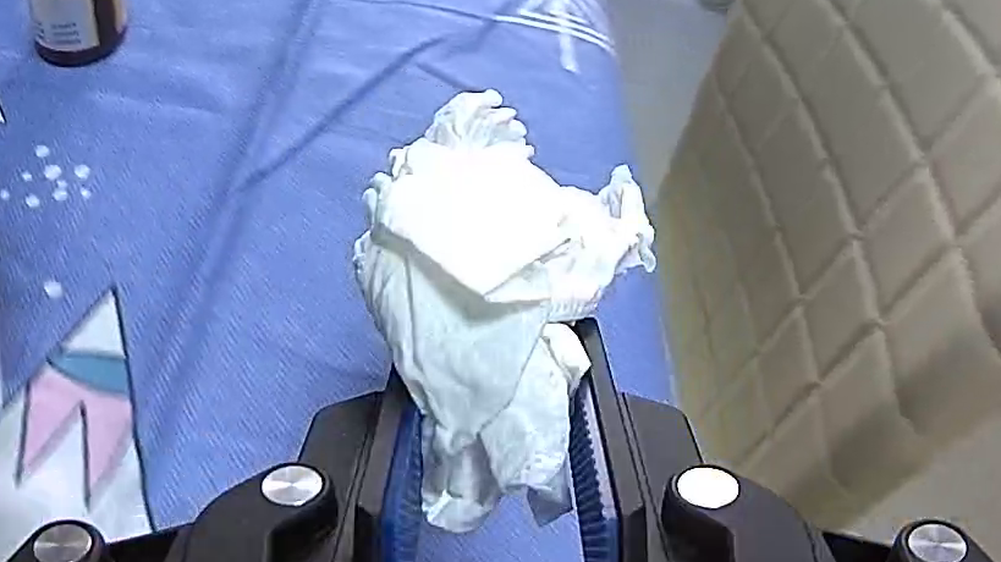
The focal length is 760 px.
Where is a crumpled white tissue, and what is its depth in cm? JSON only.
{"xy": [502, 264], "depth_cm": 10.6}
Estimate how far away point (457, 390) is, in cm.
9.7
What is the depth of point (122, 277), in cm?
22.4
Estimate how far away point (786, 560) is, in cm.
6.5
